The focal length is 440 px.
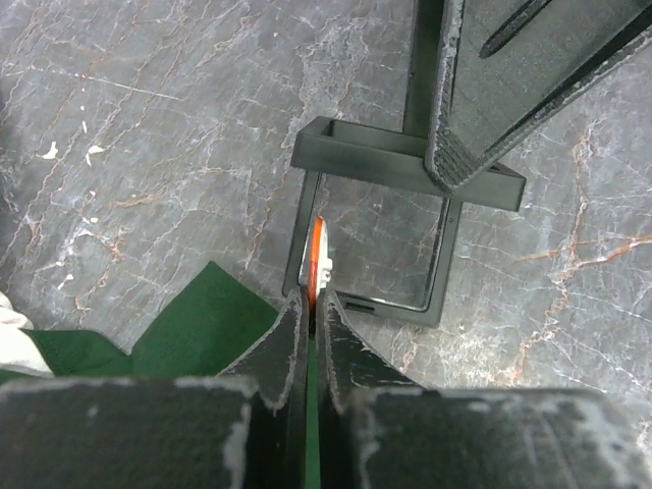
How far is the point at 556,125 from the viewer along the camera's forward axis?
230 millimetres

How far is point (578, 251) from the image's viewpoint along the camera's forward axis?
8.19 inches

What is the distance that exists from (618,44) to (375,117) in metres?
0.141

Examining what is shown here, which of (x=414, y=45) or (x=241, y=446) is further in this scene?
(x=414, y=45)

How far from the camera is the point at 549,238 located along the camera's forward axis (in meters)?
0.211

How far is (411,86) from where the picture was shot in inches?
7.29

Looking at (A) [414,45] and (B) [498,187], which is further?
(A) [414,45]

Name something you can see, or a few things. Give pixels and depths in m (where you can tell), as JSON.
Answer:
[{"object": "brooch", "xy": [316, 267], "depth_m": 0.141}, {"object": "clear window", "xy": [381, 242]}]

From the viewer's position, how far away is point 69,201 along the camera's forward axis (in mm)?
230

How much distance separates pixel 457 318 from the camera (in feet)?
0.659

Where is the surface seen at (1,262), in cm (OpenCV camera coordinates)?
(-16.6, 0.9, 22.0)

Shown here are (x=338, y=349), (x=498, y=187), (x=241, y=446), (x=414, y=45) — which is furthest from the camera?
(x=414, y=45)

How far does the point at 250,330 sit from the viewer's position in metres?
0.183

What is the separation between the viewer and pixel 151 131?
9.49 inches

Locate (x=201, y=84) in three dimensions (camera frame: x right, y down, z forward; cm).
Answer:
(-7.1, -9.2, 25.0)

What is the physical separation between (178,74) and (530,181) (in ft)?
0.661

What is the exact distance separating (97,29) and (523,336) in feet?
0.970

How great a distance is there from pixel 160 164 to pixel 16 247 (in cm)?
8.4
